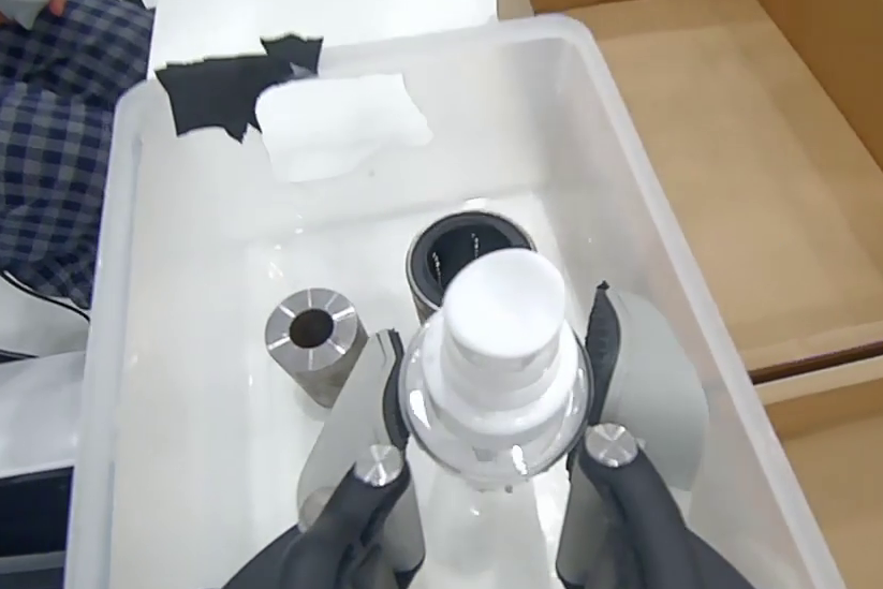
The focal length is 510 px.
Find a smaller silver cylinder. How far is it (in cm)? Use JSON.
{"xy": [312, 336], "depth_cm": 21.7}
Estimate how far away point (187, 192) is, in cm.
23.4
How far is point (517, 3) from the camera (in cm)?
30.3
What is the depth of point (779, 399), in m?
0.18
